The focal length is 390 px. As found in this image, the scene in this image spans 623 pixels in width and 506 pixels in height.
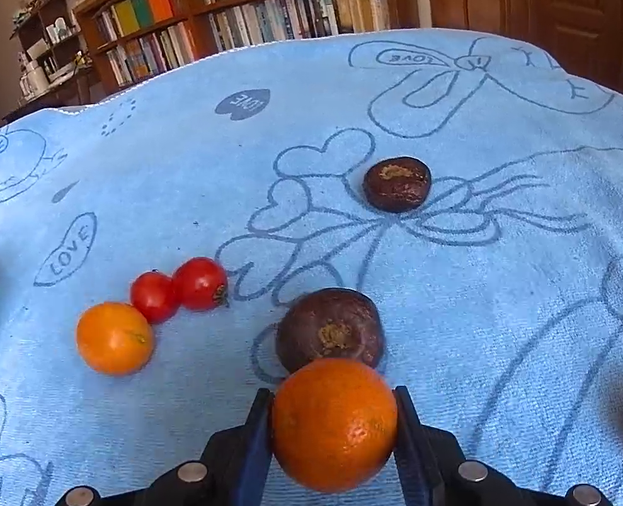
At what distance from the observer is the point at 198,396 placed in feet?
0.522

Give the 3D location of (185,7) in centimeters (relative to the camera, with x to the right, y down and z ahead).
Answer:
(-51.4, -100.9, 128.4)

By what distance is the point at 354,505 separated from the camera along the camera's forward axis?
4.47 inches

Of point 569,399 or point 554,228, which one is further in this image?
point 554,228

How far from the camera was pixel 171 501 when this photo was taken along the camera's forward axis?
6.3cm

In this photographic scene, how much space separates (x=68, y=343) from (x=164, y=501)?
7.17 inches

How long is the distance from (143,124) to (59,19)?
2.360 meters

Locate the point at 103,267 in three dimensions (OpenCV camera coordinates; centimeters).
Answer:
(-14.7, 0.6, 24.7)

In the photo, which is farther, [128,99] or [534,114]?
[128,99]

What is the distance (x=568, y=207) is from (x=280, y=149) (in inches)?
8.32

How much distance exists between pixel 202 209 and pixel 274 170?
0.059 m

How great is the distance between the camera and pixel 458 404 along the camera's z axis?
5.23 inches

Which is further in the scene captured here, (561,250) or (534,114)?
(534,114)

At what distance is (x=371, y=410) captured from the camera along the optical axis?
0.311 feet

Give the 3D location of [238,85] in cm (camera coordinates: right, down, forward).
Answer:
(-8.8, -20.2, 43.0)

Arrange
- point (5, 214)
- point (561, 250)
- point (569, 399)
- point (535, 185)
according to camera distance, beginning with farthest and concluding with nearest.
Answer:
point (5, 214)
point (535, 185)
point (561, 250)
point (569, 399)

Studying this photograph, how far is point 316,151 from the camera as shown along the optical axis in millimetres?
284

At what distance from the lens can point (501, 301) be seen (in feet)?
0.531

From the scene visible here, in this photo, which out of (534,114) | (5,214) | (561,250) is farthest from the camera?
(5,214)

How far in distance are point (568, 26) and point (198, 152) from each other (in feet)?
4.181

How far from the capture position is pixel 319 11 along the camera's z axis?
1158mm

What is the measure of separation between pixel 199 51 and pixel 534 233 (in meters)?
1.614

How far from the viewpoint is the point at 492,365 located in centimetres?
14.1
